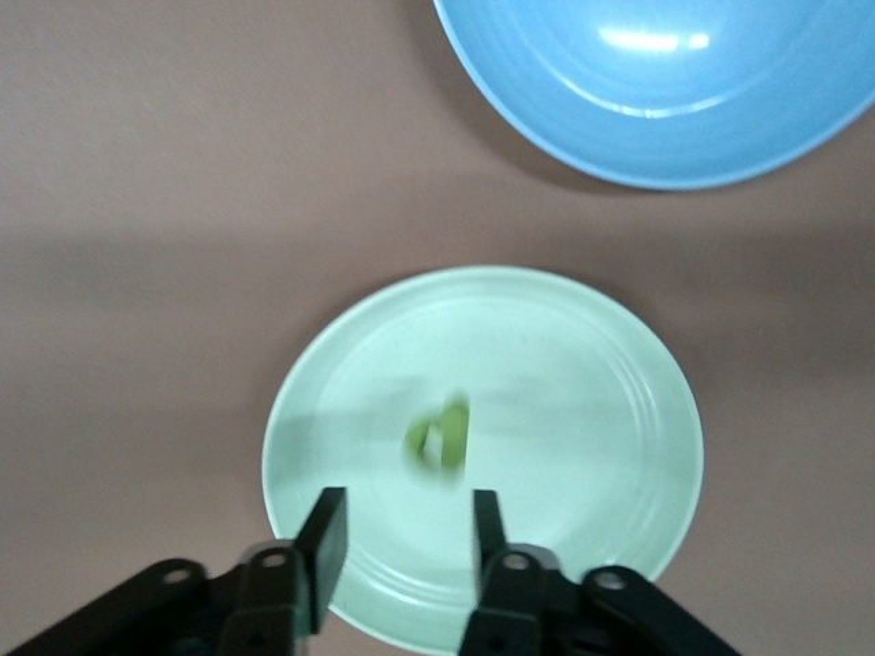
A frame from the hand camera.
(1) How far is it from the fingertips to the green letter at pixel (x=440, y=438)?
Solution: roughly 9.1 centimetres
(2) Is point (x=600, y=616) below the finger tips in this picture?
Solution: yes
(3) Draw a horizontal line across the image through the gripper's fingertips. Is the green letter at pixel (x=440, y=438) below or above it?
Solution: above
